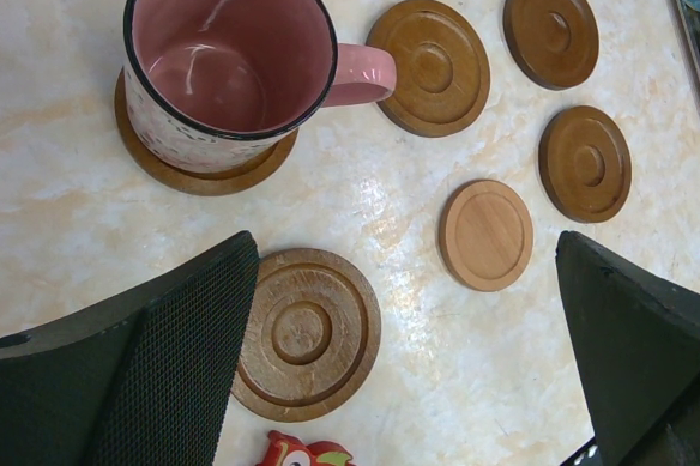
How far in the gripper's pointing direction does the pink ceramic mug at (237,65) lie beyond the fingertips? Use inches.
7.3 in in the pointing direction.
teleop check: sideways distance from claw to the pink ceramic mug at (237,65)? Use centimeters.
10.7 cm to the left, more or less.
